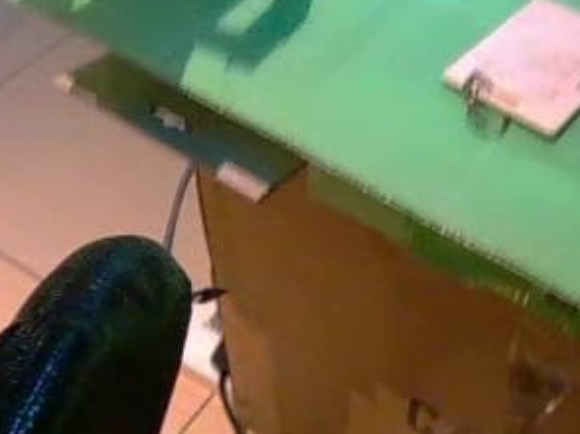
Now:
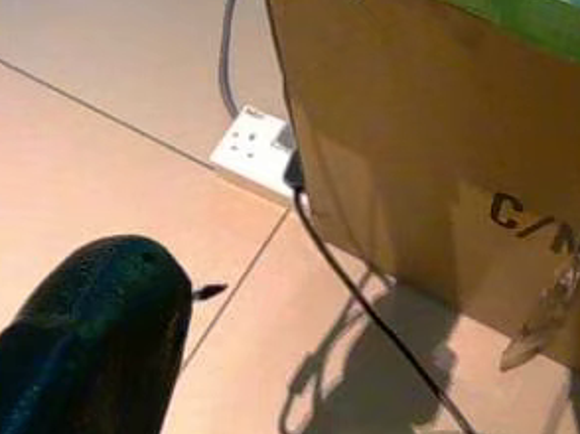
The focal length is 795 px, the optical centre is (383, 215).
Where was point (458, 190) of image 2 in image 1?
[375, 392]
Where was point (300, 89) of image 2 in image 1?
[226, 278]
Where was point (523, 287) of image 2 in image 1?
out of view
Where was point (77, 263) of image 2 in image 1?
on the gripper
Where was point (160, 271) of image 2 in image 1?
on the gripper
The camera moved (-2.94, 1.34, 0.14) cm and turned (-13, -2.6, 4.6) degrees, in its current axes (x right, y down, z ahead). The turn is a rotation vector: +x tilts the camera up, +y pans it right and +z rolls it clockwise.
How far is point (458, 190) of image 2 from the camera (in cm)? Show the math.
In image 1: (375, 392)
Lens distortion: small
Without the rotation = (375, 392) rotated by (13, 2.6, -4.6) degrees = (418, 208)
Parallax in x = 418 - 458 = -40 px
Pixels from centre = 418 - 383 = 35 px
Depth = (focal length × move right - pixels from centre × move ahead) / parallax = (795 × (-2.94) - 35 × 0.14) / (-40) = (-2337.3 - 4.9) / (-40) = -2342.2 / (-40) = 58.6 cm
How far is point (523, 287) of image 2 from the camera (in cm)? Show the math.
In image 1: out of view, so can't triangulate
Depth by eye ≈ 66.7 cm
